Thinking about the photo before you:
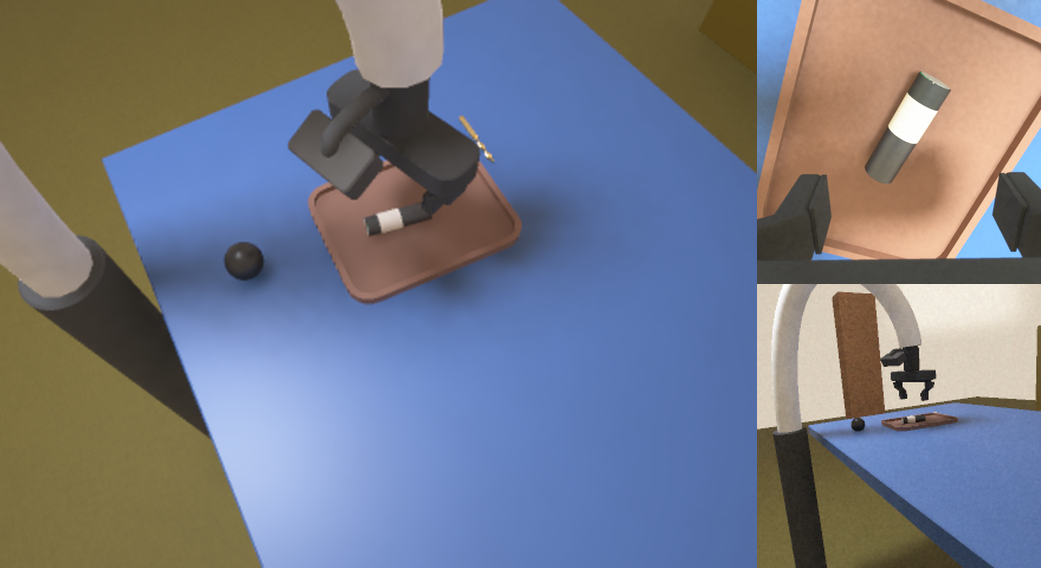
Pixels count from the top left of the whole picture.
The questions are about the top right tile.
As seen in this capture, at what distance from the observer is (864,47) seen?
0.543ft

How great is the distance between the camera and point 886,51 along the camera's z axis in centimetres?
16.7

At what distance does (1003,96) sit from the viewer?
18.3 cm

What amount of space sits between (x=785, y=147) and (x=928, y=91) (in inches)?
4.00

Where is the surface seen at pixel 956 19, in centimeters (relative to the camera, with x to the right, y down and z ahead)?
(3.2, -6.8, 16.2)

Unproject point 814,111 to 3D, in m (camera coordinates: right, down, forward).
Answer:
(-0.053, -0.019, 0.180)

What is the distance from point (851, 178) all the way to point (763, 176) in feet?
0.19

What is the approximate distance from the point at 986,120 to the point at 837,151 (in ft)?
0.33

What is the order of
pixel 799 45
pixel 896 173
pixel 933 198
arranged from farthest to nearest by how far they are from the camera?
pixel 933 198
pixel 896 173
pixel 799 45

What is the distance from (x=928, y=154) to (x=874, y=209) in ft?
0.20

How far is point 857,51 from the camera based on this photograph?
0.17m

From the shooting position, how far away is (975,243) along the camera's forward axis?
24.0 cm

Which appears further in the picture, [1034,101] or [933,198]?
[933,198]

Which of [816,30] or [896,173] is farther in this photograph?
[896,173]

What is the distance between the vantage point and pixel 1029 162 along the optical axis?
20.9 centimetres

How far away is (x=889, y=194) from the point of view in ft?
0.69

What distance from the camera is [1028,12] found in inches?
6.51
